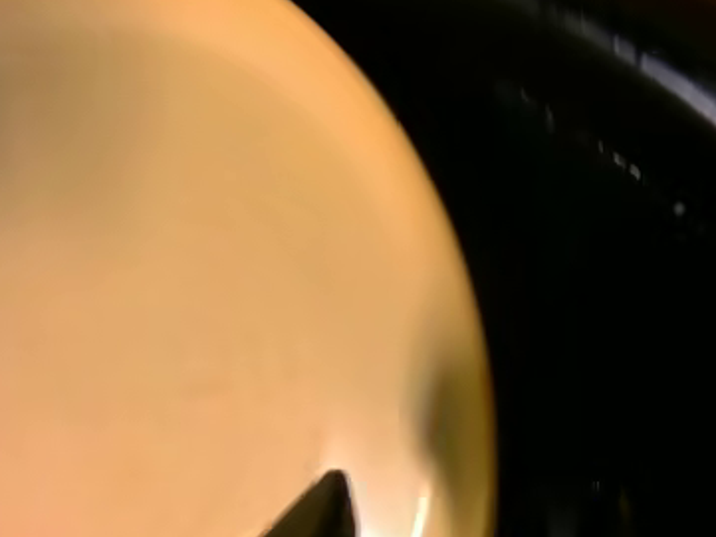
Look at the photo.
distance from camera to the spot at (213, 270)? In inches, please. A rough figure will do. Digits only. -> 5
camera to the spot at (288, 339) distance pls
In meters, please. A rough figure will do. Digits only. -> 0.12
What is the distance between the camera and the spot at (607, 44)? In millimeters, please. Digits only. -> 92
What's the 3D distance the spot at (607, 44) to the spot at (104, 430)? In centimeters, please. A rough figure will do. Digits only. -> 12
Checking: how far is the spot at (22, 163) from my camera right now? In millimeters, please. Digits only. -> 149
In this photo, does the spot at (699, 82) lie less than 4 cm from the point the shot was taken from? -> No.
